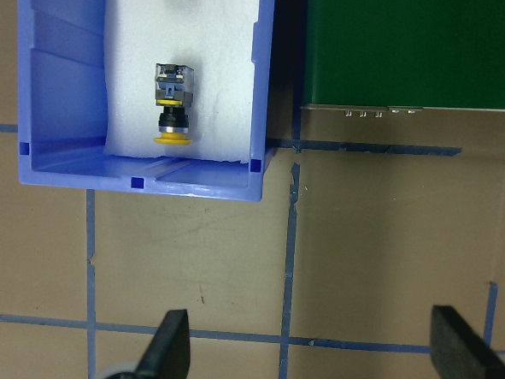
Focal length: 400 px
### Along the approach direction, how far is the blue bin at 63,109 past the fingertips? Round it.
0.21 metres

### Measure how far the blue bin at 63,109 sits above or below the gripper's centerline in the wrist view. Round it.
Up by 0.09 metres

### With respect to the gripper, is the blue bin at 63,109 located on the left or on the right?
Left

